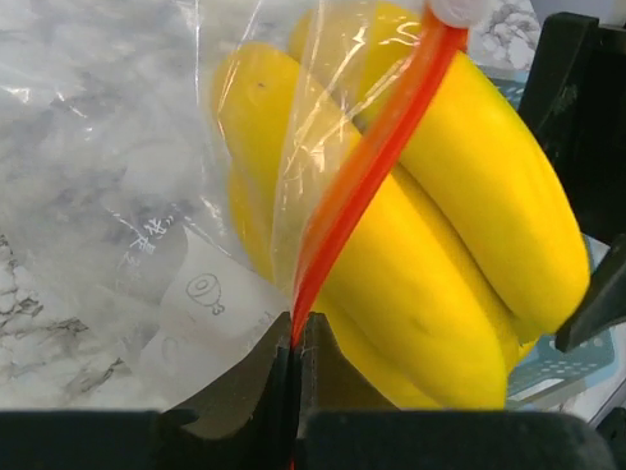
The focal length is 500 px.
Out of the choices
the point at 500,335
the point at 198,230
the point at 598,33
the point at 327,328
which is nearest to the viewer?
the point at 327,328

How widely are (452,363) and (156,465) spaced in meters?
0.143

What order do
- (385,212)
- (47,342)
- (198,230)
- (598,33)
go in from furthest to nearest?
(198,230) → (47,342) → (598,33) → (385,212)

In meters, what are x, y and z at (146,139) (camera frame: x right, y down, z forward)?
(-0.118, -0.067, 0.359)

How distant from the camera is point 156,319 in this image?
13.19 inches

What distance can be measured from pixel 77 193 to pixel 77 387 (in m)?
0.123

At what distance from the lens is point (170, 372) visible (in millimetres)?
332

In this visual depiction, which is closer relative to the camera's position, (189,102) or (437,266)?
(437,266)

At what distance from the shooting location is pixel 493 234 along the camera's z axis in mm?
163

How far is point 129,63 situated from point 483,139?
293mm

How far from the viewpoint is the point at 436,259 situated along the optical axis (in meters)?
0.163

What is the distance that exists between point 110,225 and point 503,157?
26.3 centimetres

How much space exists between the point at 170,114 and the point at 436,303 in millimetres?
280

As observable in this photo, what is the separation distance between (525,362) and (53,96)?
0.478 m

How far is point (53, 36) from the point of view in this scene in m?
0.342

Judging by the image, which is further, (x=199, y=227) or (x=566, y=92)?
(x=199, y=227)

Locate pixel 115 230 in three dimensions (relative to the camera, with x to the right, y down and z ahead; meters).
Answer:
(-0.131, -0.003, 0.334)

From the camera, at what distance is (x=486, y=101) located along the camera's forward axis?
159 mm

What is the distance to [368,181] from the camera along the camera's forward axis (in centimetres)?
12.9

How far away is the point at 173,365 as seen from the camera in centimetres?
33.4

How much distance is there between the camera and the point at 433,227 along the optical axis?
168 mm

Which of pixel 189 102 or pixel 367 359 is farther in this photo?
pixel 189 102

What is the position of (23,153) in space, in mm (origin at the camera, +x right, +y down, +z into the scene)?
(-180, -50, 316)
